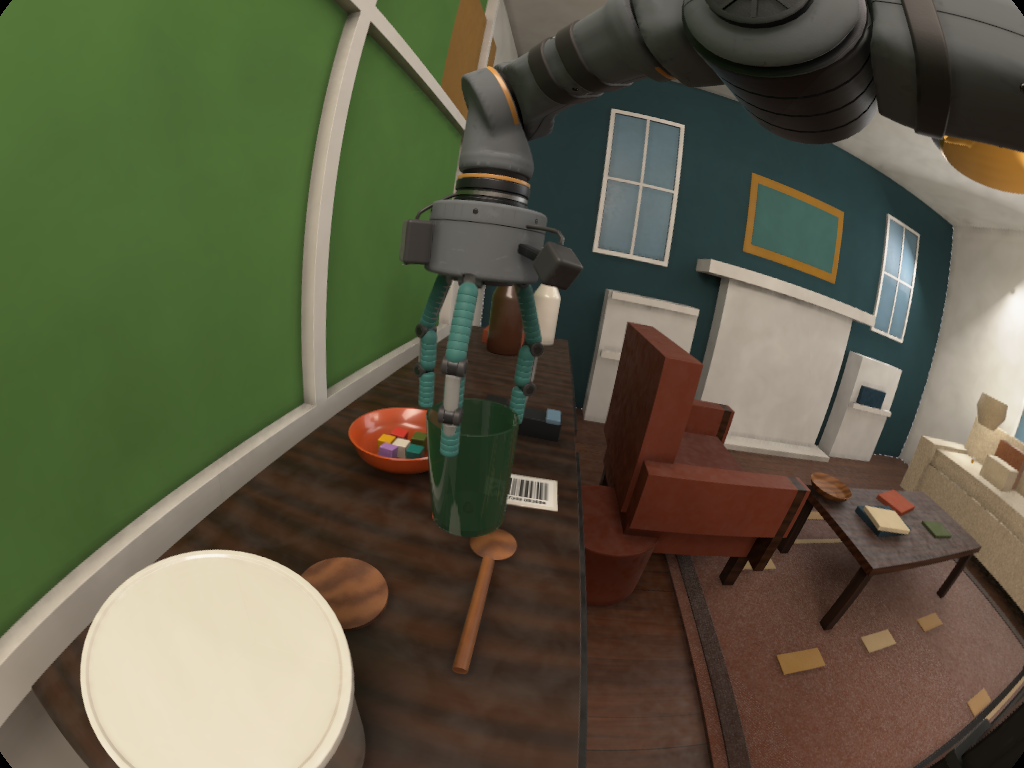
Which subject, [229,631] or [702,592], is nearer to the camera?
[229,631]

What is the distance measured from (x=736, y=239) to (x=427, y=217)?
2.62 meters

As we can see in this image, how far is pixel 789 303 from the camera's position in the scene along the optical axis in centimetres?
254.1

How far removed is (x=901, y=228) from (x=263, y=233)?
4.97 metres

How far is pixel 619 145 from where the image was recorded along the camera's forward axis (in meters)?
2.53

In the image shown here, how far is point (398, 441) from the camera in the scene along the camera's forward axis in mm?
588

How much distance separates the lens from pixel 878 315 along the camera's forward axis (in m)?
2.54

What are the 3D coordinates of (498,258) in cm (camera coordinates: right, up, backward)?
(-1.0, 9.3, -27.2)

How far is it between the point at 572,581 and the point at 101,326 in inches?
26.01

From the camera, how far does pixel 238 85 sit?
354 millimetres

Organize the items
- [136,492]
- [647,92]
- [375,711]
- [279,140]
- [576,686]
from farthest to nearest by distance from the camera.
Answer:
[647,92]
[279,140]
[136,492]
[576,686]
[375,711]

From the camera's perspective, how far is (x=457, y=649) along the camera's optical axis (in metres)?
0.28

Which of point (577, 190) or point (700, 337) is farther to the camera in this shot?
point (700, 337)

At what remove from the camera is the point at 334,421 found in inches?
26.66

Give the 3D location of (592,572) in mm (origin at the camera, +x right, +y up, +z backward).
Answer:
(288, -674, -1225)

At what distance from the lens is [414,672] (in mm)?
259

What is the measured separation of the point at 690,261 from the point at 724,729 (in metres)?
3.03

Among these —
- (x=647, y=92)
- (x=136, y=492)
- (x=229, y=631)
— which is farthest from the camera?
(x=647, y=92)

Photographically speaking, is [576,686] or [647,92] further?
[647,92]

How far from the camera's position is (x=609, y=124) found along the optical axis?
8.184 ft

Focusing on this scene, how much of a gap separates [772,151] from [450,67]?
288.5 cm

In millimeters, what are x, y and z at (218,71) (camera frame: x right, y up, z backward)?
(-437, 465, -303)

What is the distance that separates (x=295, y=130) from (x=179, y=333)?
17.18 inches
